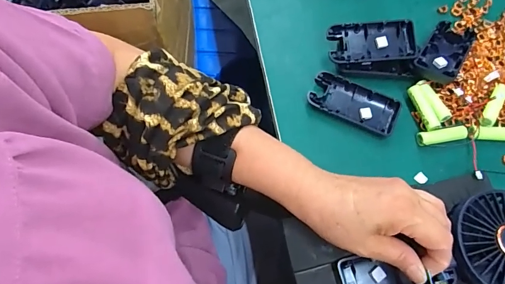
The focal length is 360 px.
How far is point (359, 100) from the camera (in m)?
0.376
